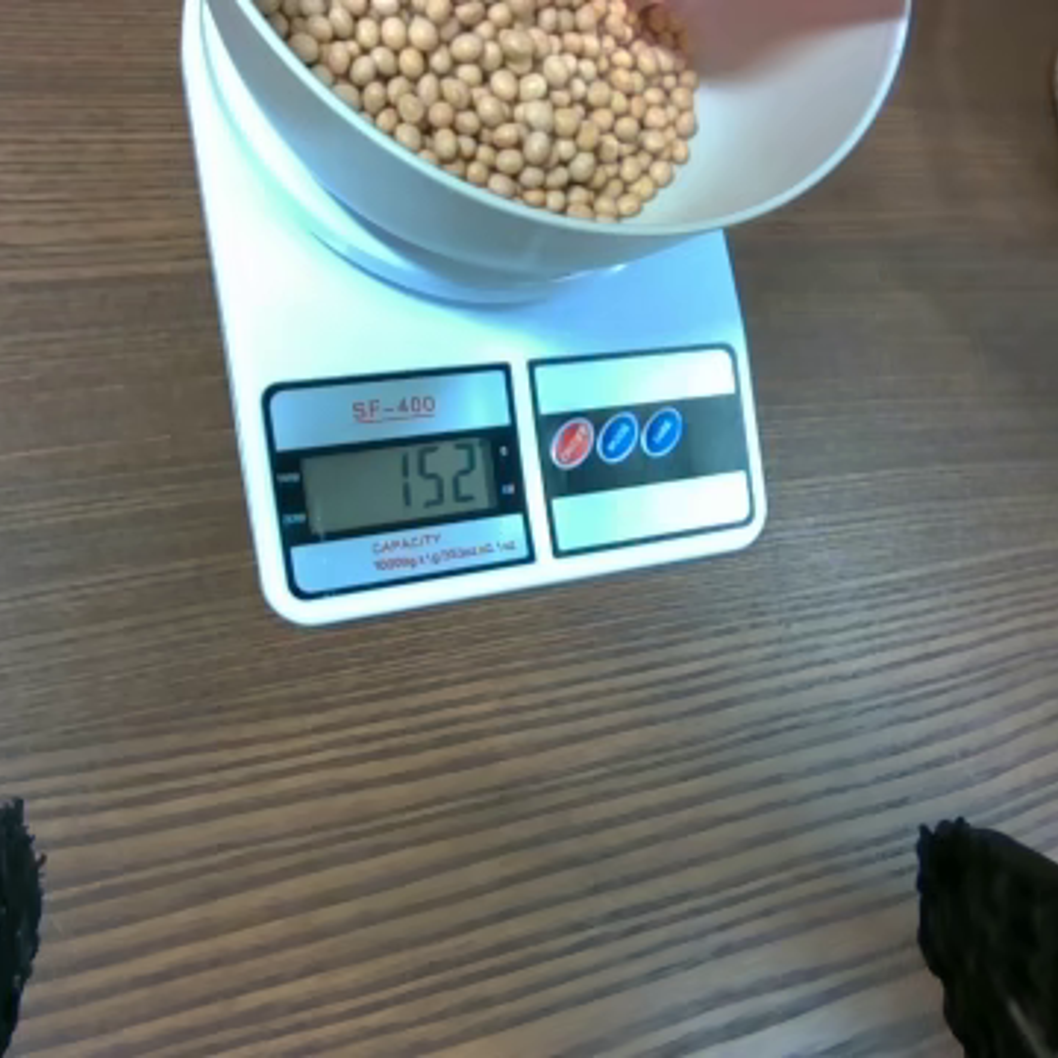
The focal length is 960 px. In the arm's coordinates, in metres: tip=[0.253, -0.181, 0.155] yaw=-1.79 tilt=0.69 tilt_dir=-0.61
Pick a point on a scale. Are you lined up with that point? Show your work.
Scale: at (504, 442)
Going straight down, the gripper lands at: (306, 760)
Gap right in the picture ≈ 0.048 m
Gap up in the picture ≈ 0.087 m
Picture right, in the arm's axes = (cos(yaw), sin(yaw)) = (cos(-1.79), sin(-1.79)) = (-0.217, -0.976)
Picture up, in the arm's axes = (-sin(yaw), cos(yaw)) = (0.976, -0.217)
Move = gap right × picture right + gap up × picture up = 0.048 × (-0.217, -0.976) + 0.087 × (0.976, -0.217) = (0.074, -0.066) m
New position = tip + move = (0.253, -0.181) + (0.074, -0.066) = (0.327, -0.247) m
Distance to move = √(0.074² + (-0.066)²) = 0.099 m
Lined up (within 0.02 m)? 0.099 ≥ 0.02, so no
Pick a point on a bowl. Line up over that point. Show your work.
Bowl: at (797, 57)
Going straight down, the gripper lands at: (306, 760)
Gap right in the picture ≈ 0.108 m
Gap up in the picture ≈ 0.179 m
Picture right, in the arm's axes = (cos(yaw), sin(yaw)) = (cos(-1.79), sin(-1.79)) = (-0.217, -0.976)
Picture up, in the arm's axes = (-sin(yaw), cos(yaw)) = (0.976, -0.217)
Move = gap right × picture right + gap up × picture up = 0.108 × (-0.217, -0.976) + 0.179 × (0.976, -0.217) = (0.151, -0.144) m
New position = tip + move = (0.253, -0.181) + (0.151, -0.144) = (0.404, -0.325) m
Distance to move = √(0.151² + (-0.144)²) = 0.209 m
Lined up before the move (within 0.02 m)? 0.209 ≥ 0.02, so no
